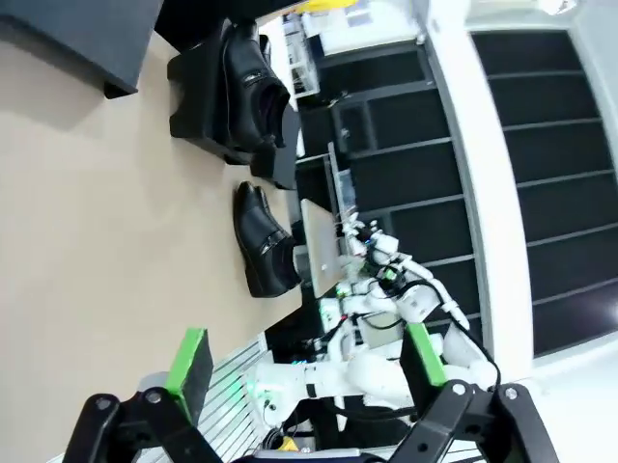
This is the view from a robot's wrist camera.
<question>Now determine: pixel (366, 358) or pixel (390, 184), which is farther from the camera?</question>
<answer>Pixel (390, 184) sits farther back.</answer>
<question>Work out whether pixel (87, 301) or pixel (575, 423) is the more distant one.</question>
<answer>My answer is pixel (575, 423).</answer>
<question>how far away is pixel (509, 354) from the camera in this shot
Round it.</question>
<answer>4.3m.</answer>
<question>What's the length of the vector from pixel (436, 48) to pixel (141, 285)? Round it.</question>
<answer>Approximately 5.5m.</answer>
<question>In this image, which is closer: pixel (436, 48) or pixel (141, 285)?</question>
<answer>It's pixel (141, 285).</answer>
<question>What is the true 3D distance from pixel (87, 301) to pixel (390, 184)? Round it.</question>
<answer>~5.1m</answer>
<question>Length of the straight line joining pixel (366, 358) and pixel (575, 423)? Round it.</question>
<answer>It's about 3.7m.</answer>
